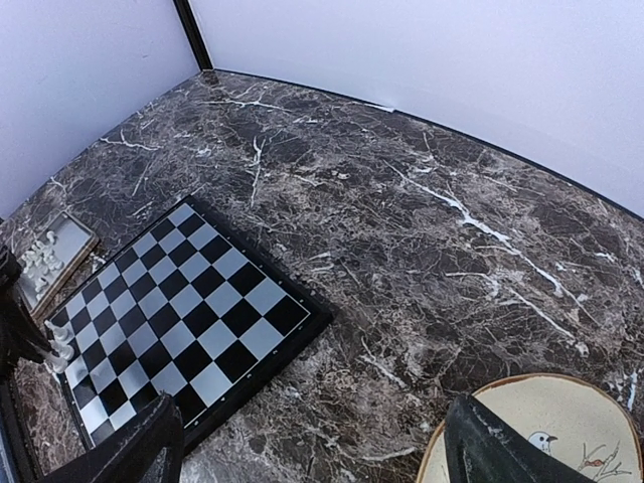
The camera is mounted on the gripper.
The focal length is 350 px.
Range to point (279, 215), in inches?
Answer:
16.7
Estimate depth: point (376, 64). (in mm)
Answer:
526
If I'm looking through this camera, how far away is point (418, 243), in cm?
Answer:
35.7
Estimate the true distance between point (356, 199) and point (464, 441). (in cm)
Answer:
35.2
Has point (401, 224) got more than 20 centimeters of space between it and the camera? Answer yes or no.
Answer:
yes
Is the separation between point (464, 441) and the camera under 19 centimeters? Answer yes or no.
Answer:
yes
